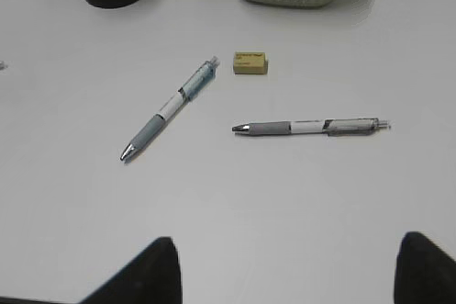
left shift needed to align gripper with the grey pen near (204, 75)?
yes
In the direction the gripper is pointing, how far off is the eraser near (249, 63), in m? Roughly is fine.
0.36 m
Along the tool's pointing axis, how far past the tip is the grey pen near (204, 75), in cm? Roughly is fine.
35 cm
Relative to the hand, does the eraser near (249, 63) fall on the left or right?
left
